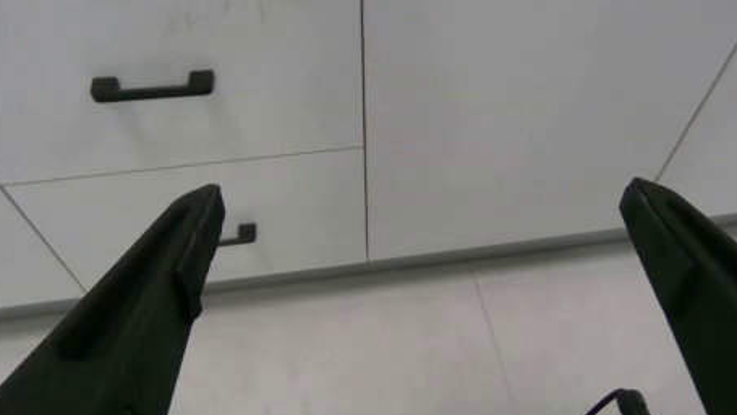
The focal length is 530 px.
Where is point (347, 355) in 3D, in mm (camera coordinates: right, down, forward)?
(-31, 213, 754)

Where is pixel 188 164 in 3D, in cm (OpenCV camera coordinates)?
(-18.7, -4.4, 56.2)

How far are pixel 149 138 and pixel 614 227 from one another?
2.211ft

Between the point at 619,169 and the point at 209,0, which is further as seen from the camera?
the point at 619,169

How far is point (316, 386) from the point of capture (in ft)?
2.382

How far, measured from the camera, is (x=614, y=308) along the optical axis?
796 millimetres

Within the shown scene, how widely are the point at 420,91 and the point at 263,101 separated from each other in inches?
6.00

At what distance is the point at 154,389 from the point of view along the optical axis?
91 mm

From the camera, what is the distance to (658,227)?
4.25 inches

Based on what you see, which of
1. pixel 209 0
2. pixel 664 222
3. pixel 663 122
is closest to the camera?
pixel 664 222

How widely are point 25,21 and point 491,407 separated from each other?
663mm

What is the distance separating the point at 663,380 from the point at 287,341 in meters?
0.540

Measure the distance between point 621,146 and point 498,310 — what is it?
306 millimetres

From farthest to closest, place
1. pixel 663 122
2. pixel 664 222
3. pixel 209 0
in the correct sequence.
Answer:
pixel 663 122
pixel 209 0
pixel 664 222

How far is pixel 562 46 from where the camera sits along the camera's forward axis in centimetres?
50.8

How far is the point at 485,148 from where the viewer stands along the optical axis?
596mm

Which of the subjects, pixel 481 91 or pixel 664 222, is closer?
pixel 664 222

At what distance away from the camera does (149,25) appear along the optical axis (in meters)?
0.448

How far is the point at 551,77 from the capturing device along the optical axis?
534 millimetres

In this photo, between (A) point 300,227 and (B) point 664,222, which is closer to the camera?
(B) point 664,222

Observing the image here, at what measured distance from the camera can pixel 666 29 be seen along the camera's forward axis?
50.9 centimetres

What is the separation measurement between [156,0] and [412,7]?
20.8 centimetres

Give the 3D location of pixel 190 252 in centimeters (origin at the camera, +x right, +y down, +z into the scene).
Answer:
(-3.5, 0.9, 10.6)
